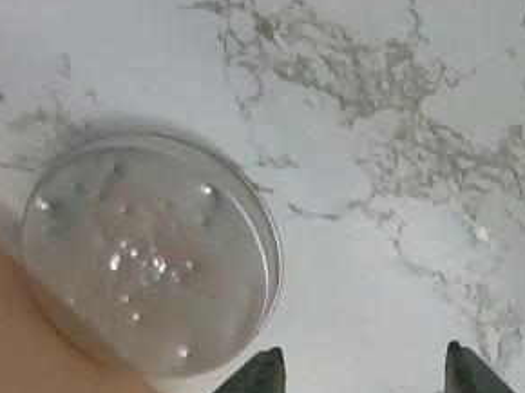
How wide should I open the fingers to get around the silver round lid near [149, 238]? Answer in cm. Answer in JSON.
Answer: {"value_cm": 8.5}
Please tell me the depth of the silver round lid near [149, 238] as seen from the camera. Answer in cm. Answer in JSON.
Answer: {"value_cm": 22.5}
